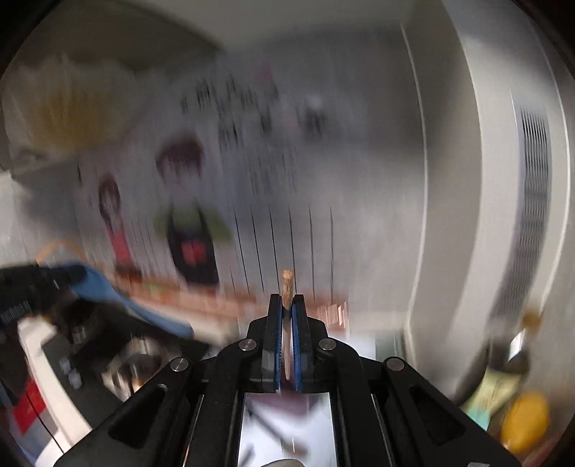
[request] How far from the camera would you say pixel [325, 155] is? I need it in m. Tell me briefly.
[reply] Pixel [325, 155] is at a depth of 0.377 metres.
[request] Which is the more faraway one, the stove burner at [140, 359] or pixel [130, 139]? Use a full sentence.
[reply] Of the stove burner at [140, 359] and pixel [130, 139], the more remote from the camera is pixel [130, 139].
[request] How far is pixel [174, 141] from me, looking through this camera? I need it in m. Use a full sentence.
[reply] Seen from the camera, pixel [174, 141] lies at a depth of 0.441 metres.
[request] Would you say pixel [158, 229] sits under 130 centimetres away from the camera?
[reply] Yes.
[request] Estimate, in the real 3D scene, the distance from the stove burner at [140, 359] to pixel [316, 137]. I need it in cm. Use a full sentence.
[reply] distance from the stove burner at [140, 359] to pixel [316, 137] is roughly 63.4 centimetres
